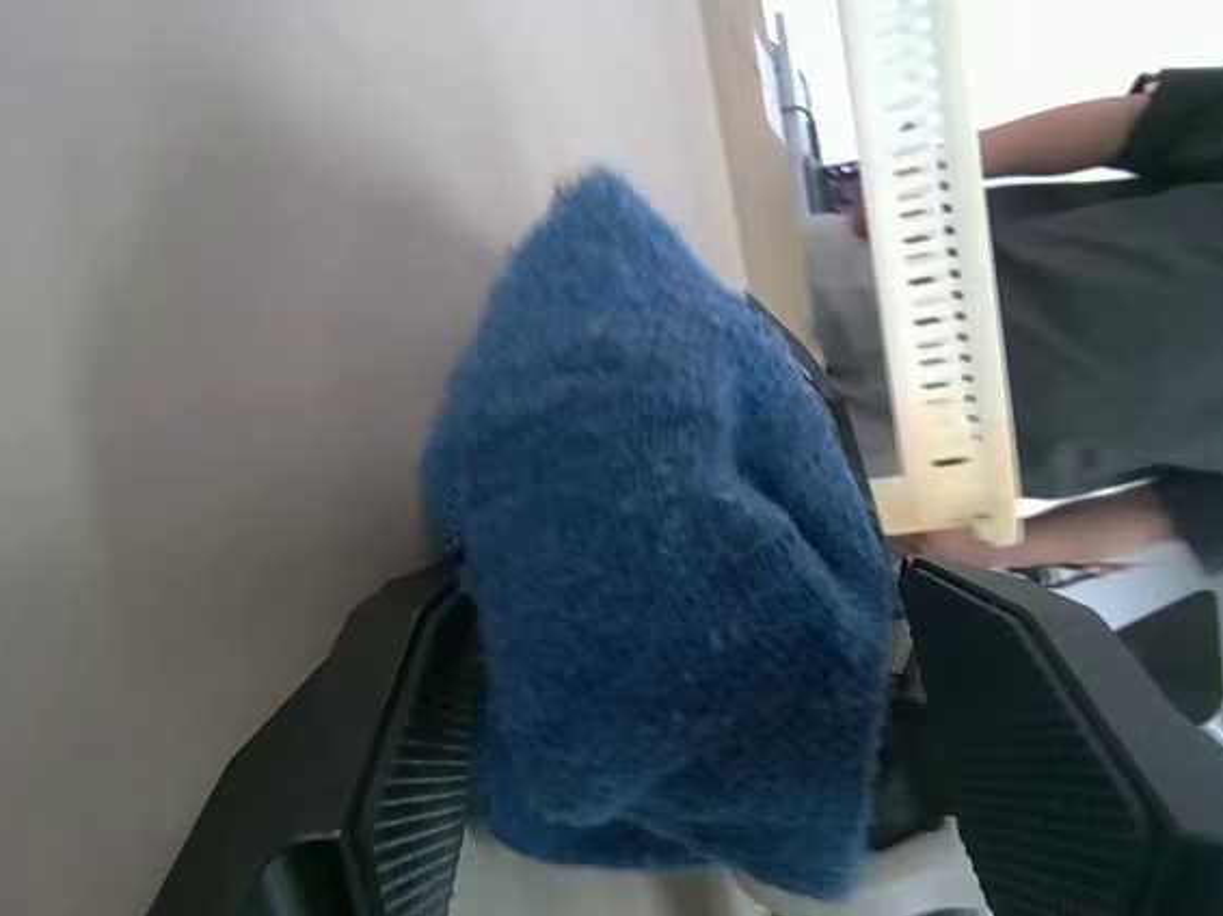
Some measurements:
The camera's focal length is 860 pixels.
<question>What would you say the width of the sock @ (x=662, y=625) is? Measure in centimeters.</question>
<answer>4.3cm or so.</answer>
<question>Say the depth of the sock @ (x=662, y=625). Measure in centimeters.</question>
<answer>7.9cm.</answer>
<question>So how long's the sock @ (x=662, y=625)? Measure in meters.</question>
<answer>About 0.078m.</answer>
